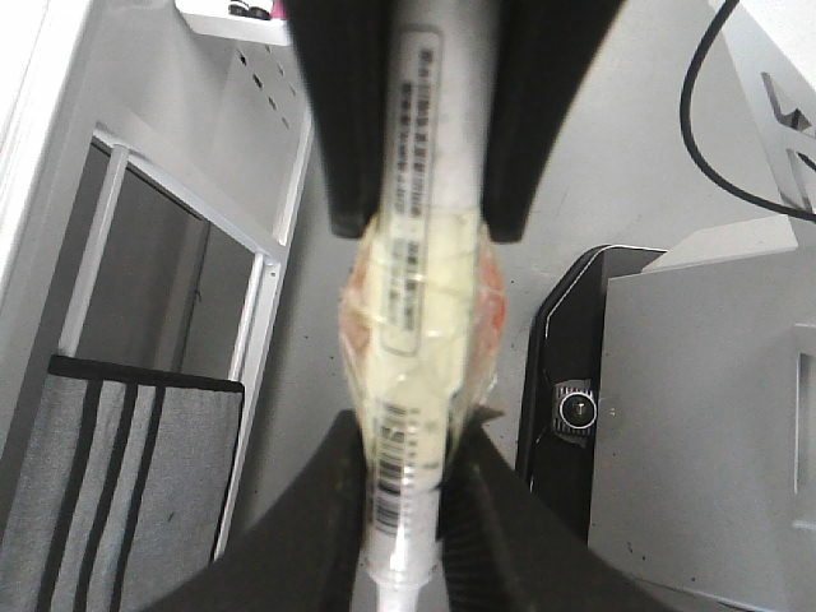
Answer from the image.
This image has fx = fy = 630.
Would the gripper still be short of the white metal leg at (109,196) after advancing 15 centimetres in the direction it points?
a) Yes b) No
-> a
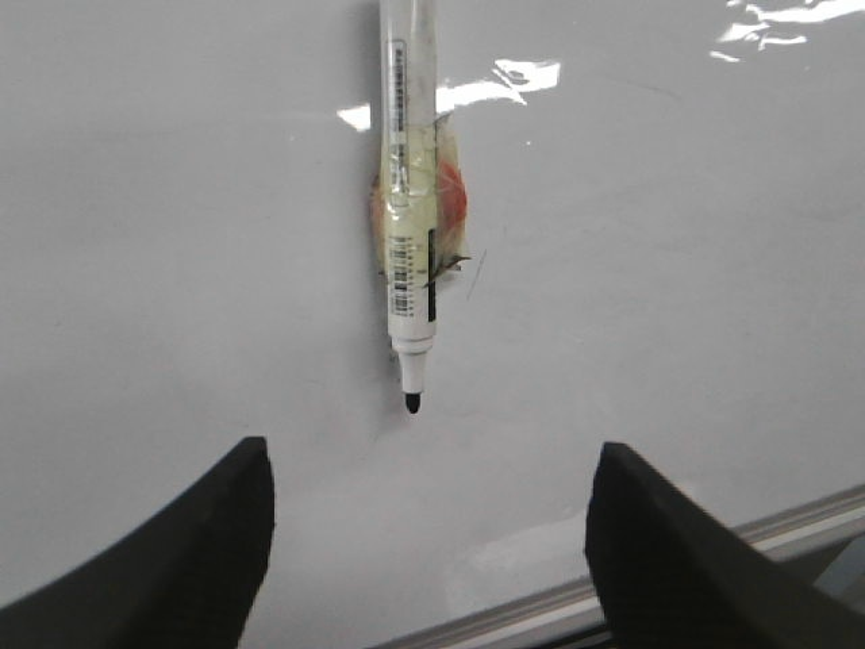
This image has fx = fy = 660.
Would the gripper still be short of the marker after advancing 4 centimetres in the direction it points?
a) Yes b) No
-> a
